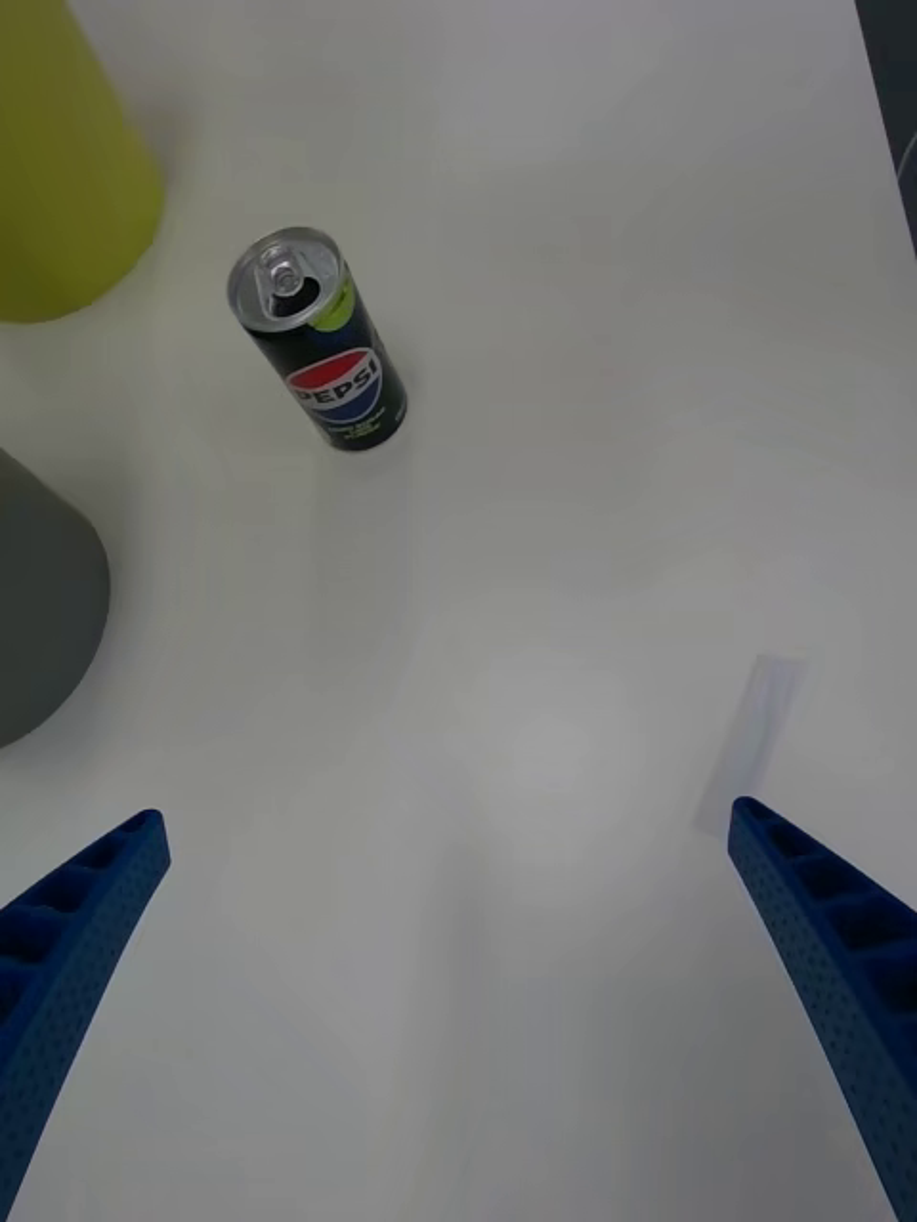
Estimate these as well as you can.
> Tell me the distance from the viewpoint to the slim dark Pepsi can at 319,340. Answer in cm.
31.5cm or so.
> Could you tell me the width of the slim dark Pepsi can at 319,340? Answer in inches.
The slim dark Pepsi can at 319,340: about 1.9in.
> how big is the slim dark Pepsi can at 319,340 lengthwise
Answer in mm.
It's 110mm long.
